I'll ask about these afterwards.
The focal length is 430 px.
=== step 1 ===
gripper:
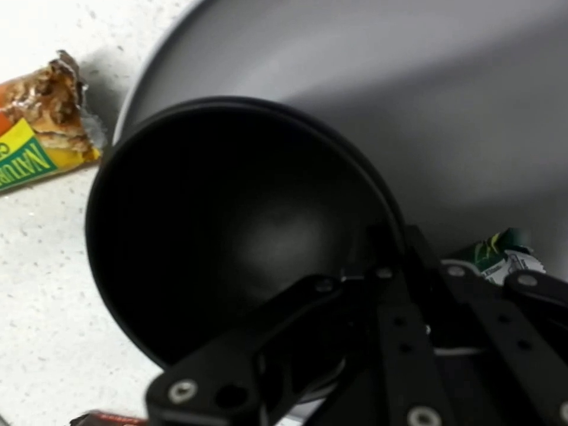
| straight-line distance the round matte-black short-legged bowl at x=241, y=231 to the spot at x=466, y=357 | 5.1 in |
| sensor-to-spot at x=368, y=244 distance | 5.8 in |
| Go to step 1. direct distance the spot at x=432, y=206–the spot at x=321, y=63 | 3.5 in |
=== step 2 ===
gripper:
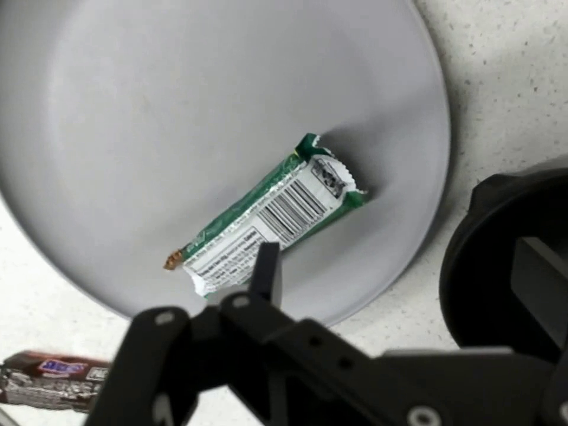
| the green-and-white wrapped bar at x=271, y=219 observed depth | 9.5 in |
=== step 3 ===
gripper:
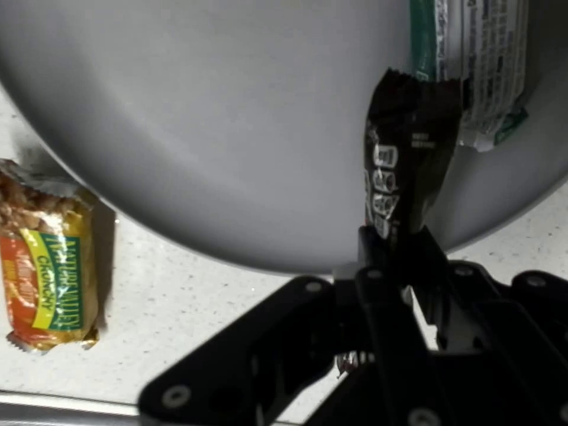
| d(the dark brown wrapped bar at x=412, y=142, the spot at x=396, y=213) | 0.9 in |
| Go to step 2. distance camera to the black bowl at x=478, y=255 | 8.6 in |
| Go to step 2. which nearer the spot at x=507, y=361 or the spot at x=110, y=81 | the spot at x=507, y=361 |
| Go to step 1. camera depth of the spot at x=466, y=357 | 3.5 in |
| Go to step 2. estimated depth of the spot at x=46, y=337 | 13.4 in |
